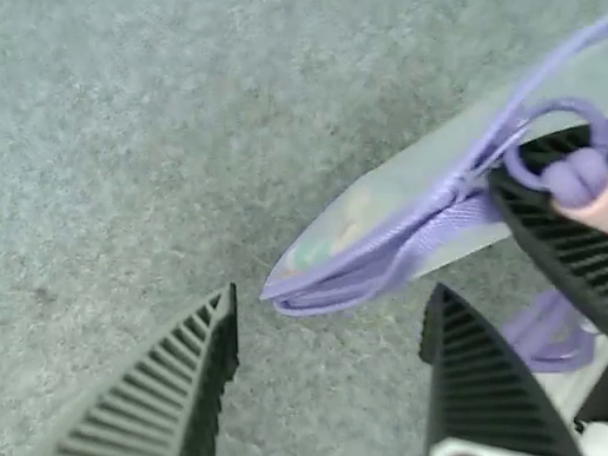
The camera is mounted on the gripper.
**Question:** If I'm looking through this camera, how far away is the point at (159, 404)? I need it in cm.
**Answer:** I'd estimate 9.0 cm.

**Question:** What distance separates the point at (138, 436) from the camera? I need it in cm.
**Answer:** Approximately 8.3 cm.

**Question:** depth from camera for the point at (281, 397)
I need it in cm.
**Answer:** 31.4 cm or so.

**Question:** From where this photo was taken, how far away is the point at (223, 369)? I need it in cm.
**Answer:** I'd say 11.6 cm.

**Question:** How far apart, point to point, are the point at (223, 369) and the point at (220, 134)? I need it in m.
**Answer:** 0.290 m or so.

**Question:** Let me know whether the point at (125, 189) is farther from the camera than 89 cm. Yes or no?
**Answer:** no

